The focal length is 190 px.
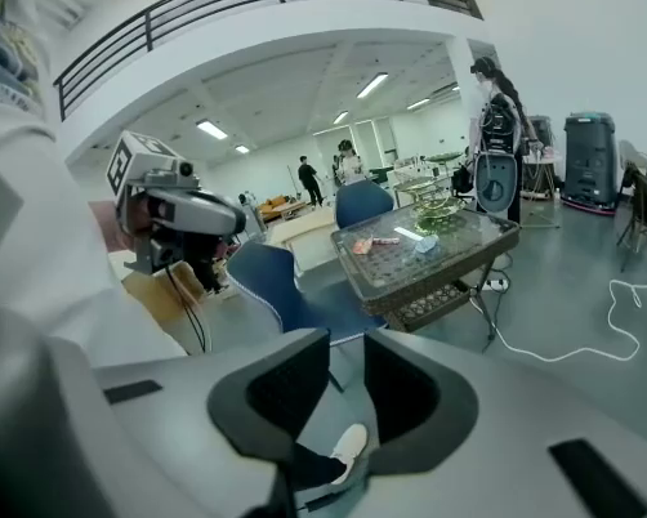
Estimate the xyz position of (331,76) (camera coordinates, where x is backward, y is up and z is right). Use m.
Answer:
(-2.512, 3.135, 0.056)

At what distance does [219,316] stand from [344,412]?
2.000 meters

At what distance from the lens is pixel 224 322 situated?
6.899ft

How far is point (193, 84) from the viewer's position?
1563 millimetres

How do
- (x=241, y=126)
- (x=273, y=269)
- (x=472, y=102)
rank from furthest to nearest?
(x=241, y=126)
(x=472, y=102)
(x=273, y=269)

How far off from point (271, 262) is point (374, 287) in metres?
0.505

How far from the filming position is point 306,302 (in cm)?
97.9

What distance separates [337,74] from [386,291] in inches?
151.33

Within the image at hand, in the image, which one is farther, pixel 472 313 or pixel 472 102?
pixel 472 102

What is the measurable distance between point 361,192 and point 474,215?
2.587 ft

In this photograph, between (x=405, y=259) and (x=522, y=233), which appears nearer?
(x=405, y=259)

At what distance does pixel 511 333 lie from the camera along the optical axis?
2.427ft

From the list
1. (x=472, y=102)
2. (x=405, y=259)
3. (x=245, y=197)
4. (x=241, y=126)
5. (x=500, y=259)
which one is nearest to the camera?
(x=405, y=259)

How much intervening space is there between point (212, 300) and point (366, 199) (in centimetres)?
269.2

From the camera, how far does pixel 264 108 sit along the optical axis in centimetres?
332.4

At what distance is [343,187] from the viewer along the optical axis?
1305 millimetres

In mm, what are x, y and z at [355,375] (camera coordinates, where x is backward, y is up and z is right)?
(-971, -633, 156)

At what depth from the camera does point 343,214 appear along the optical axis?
1.277m

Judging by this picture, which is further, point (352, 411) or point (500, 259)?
point (500, 259)

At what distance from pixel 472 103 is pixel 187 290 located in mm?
5188

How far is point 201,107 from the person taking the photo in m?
2.258

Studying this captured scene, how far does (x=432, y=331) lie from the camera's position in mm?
1016

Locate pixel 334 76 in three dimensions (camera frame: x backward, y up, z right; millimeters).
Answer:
(-2557, 3196, 104)
